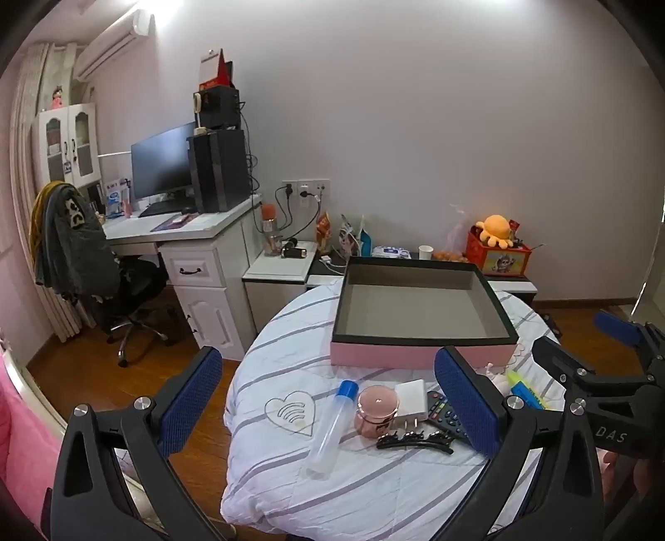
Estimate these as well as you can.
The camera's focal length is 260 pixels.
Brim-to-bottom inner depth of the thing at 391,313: 53 mm
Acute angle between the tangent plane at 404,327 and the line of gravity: 89 degrees
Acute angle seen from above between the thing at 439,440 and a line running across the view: 13 degrees
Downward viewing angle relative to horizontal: 30 degrees
